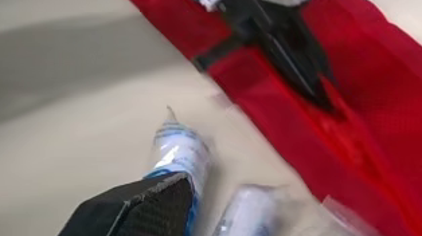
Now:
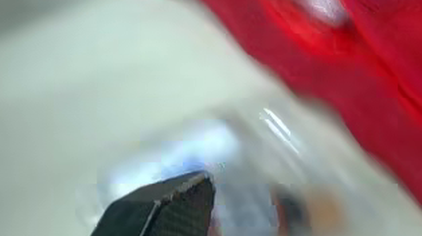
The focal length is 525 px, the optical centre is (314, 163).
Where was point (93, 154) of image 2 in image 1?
out of view
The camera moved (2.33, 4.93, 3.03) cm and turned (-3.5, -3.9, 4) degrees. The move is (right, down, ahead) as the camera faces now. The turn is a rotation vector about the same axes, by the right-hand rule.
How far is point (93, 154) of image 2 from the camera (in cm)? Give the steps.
Same point in image 1: out of view, so can't triangulate
Estimated depth ≈ 26.9 cm
